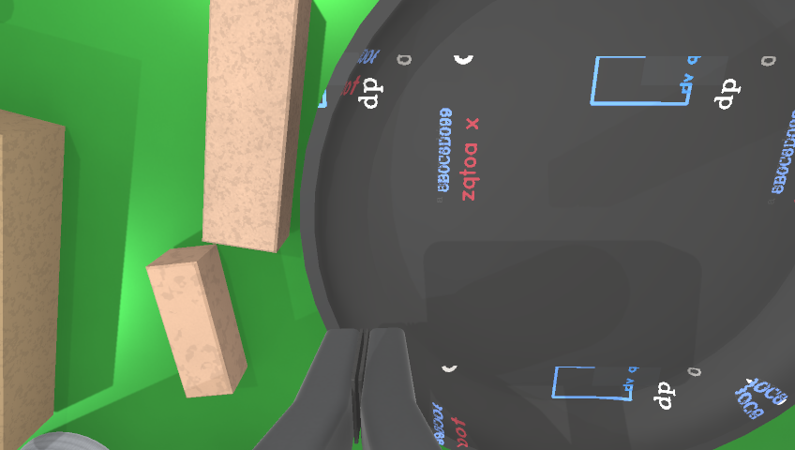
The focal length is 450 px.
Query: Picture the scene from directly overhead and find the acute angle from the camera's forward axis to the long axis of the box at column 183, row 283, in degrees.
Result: Around 8 degrees.
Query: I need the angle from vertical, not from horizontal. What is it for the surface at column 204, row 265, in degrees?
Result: Around 0 degrees.
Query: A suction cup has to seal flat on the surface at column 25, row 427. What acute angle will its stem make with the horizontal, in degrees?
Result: Around 0 degrees.
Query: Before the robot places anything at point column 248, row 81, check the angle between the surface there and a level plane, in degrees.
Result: Around 0 degrees.
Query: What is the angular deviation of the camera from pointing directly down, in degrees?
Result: Around 18 degrees.
